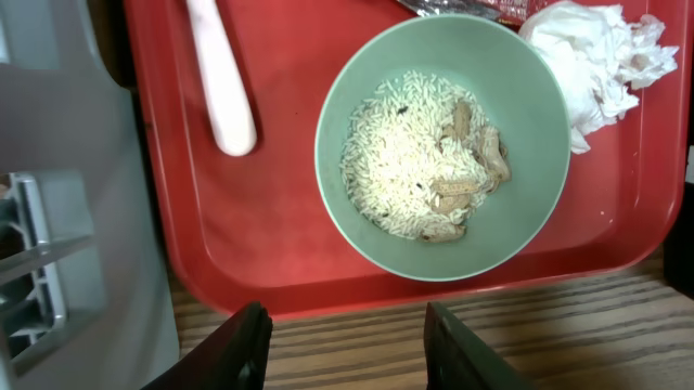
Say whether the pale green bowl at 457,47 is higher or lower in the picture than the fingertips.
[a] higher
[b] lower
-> a
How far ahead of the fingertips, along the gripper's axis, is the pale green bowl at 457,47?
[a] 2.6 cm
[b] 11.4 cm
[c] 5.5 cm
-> b
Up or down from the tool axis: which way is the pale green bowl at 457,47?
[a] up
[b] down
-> a
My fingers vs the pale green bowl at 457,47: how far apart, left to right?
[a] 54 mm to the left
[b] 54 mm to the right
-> b
